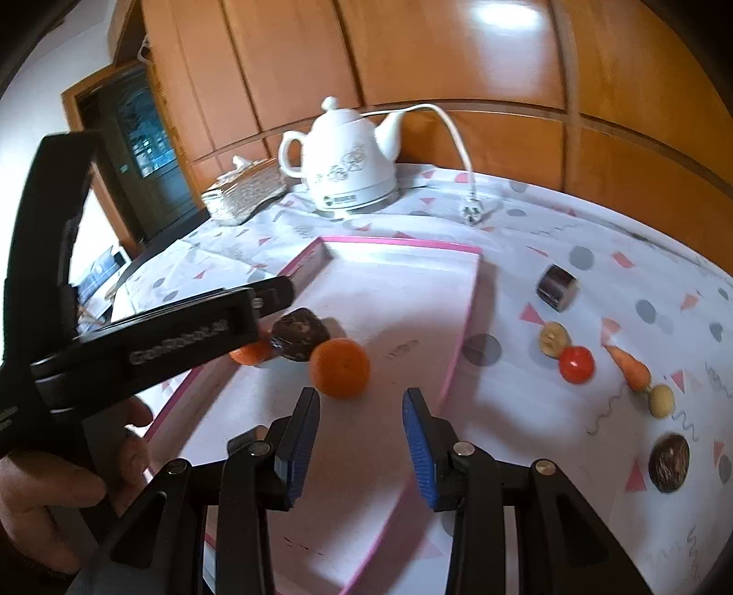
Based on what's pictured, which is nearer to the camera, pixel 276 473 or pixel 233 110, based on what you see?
pixel 276 473

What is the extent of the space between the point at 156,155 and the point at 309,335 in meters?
4.682

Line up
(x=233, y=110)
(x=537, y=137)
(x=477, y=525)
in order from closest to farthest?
(x=477, y=525), (x=537, y=137), (x=233, y=110)

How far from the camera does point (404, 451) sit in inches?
6.19

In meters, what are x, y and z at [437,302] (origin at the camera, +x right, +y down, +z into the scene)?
(0.068, -0.015, 0.240)

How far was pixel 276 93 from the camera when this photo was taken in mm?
515

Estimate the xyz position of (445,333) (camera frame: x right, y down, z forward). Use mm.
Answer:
(68, 11, 215)

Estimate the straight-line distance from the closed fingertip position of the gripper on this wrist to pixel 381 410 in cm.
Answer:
5.8

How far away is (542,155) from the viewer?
0.307m

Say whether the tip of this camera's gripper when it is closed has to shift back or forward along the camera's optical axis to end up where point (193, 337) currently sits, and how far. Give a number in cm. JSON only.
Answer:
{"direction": "back", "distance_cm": 5.3}

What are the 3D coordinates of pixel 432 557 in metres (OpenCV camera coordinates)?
(0.040, 0.129, 0.108)

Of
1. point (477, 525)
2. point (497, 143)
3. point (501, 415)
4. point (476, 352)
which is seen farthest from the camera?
point (497, 143)

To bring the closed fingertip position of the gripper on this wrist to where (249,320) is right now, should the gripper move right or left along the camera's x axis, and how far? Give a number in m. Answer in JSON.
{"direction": "left", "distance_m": 0.039}

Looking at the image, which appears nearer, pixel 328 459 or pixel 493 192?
pixel 328 459

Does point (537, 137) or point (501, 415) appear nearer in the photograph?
point (501, 415)

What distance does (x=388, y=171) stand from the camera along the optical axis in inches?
15.58

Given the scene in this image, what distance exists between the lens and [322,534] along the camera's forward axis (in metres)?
0.127

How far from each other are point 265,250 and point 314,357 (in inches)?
11.20

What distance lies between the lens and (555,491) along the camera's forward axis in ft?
0.170

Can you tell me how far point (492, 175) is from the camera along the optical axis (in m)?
0.389

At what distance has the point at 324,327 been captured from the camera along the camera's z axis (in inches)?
8.87

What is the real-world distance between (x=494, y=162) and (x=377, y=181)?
0.199 meters

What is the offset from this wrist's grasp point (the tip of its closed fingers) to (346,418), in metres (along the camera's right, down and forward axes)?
(-0.010, 0.030, 0.052)

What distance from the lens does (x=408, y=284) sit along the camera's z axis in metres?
0.265

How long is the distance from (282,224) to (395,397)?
1.247ft

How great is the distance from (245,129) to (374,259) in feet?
2.416

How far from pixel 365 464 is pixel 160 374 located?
0.130 metres
